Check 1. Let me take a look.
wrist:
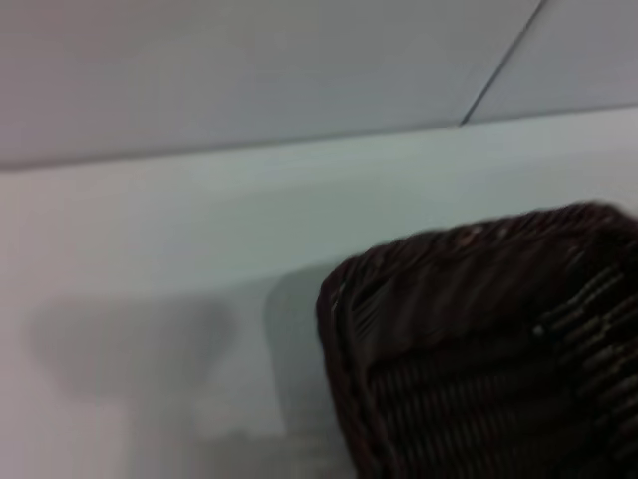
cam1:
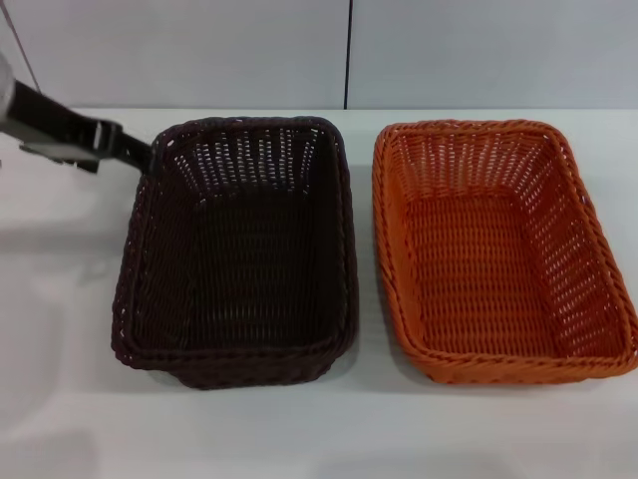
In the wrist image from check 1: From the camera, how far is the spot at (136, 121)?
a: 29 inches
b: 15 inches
b
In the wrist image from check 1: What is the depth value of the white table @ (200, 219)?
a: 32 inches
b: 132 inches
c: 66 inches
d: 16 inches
d
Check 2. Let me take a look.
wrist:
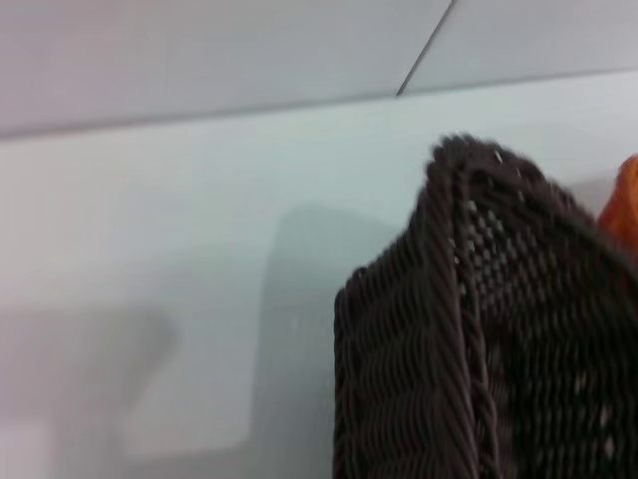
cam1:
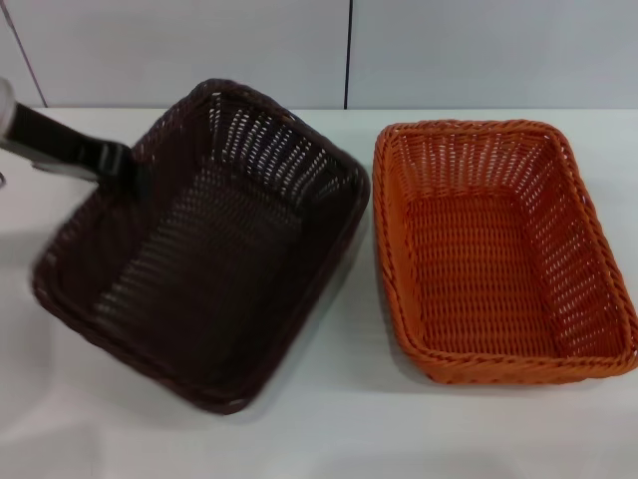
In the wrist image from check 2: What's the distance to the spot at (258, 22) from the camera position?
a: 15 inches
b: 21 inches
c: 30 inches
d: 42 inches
a
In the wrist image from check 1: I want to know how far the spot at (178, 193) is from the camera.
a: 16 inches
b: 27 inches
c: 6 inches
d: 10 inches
a
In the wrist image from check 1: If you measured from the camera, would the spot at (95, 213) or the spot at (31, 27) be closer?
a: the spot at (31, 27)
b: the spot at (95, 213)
a
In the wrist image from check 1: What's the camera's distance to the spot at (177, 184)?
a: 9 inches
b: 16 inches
b
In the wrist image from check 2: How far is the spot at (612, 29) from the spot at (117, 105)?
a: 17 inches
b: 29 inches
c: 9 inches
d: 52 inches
a
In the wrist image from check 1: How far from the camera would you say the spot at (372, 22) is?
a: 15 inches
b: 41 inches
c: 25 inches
a
